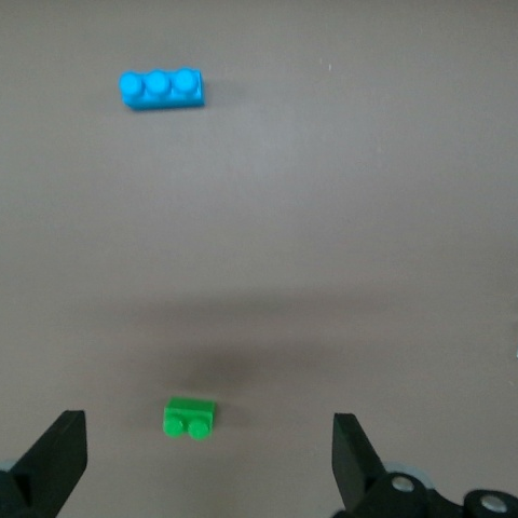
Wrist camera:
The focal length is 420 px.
Camera-to-block located at (159, 89) range, in m?
0.480 metres.
Does the block located at (159, 89) measure less than 0.1 metres from side to side?
Yep.
How long would the block located at (159, 89) be if I held it up to a ruler, in m?
0.095 metres.
